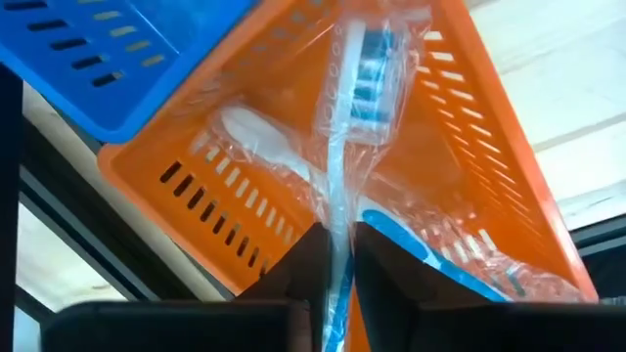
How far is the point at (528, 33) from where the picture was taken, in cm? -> It's roughly 12.8 cm from the lens.
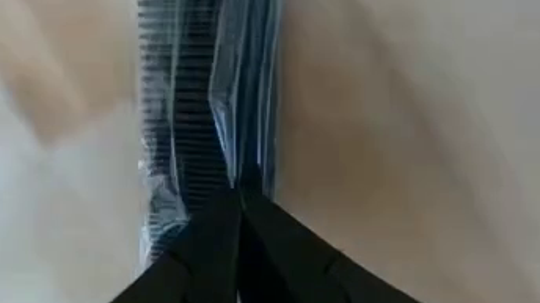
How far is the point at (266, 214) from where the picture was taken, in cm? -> It's roughly 9.2 cm from the lens.
